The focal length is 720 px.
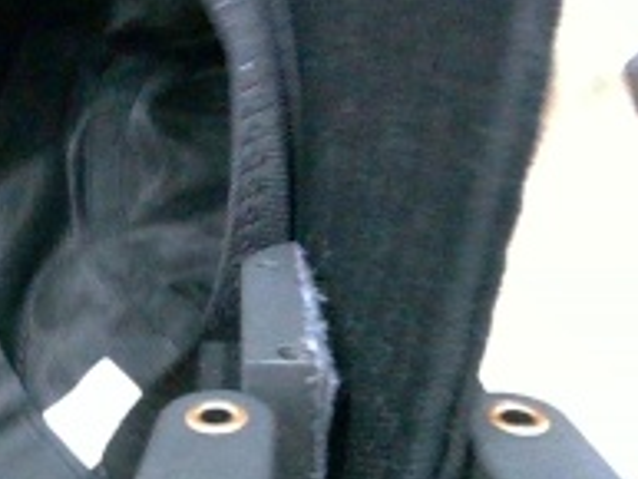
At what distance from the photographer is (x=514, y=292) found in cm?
25.4

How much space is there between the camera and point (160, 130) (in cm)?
23.2

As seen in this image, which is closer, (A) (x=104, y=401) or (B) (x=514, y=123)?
(B) (x=514, y=123)

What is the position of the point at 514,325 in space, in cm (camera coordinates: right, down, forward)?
(6.5, 2.9, 24.6)

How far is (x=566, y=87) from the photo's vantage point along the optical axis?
31.9 centimetres

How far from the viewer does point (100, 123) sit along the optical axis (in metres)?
0.232

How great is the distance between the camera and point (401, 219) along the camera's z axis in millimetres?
84

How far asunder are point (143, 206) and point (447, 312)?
0.173m

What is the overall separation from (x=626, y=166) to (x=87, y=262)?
205 millimetres

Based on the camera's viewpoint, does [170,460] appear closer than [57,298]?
Yes

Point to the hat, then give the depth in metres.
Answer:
[418, 110], 0.082 metres

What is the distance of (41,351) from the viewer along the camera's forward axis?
22.5 cm

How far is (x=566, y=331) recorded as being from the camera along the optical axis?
244mm

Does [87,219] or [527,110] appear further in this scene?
[87,219]

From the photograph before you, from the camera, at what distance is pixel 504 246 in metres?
0.074

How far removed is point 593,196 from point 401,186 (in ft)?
0.710

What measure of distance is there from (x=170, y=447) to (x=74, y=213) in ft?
0.607

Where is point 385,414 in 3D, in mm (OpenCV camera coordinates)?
(7, 20, 81)
